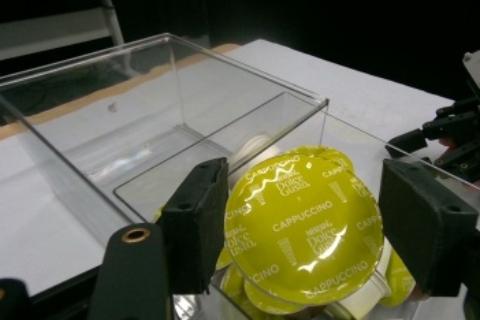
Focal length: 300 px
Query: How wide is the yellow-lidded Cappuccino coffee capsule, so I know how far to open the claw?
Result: 4.3 cm wide.
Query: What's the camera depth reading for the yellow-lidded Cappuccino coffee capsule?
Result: That's 8.1 cm.
